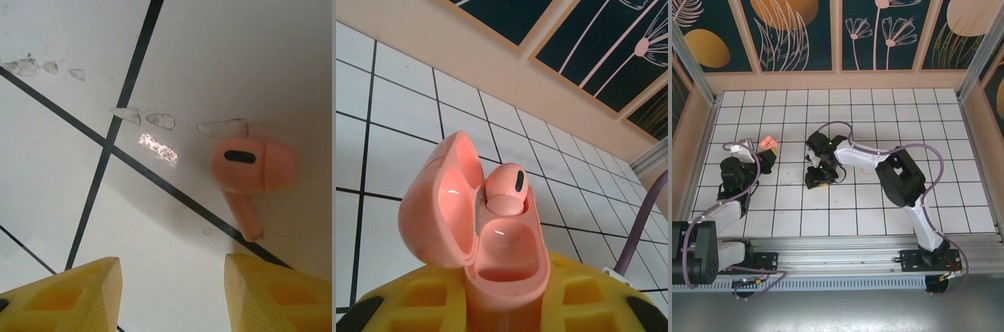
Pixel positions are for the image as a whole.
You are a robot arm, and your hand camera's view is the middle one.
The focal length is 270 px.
- The spot at pixel 514,235 is how far from the camera? Don't use digits.
- eight centimetres
- how much behind the pink charging case seen at 503,270 is the spot at pixel 656,53
Don't use digits.
- fifty-two centimetres
- How far is it from the spot at pixel 656,53 over to the pink charging case seen at 503,270? Don't use digits.
- sixty-eight centimetres
